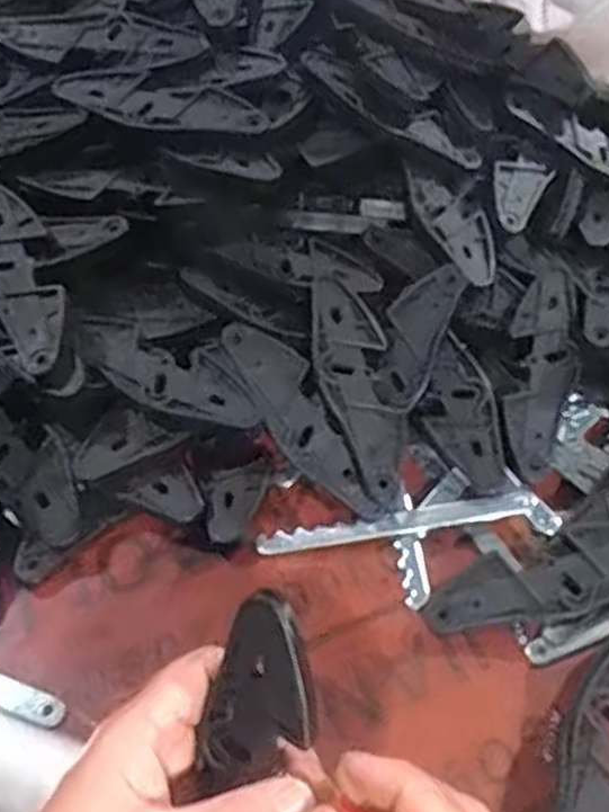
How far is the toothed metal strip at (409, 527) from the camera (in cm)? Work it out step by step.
Endpoints: (257, 543), (560, 518)
Physical size: about 16.1 cm
Apparent size = sqrt((560 - 257)^2 + (543 - 518)^2) = 304 px
Focal length: about 860 px
Distance from the camera = focal length * physical size / apparent size = 860 * 16.1 / 304 = 45.5 cm
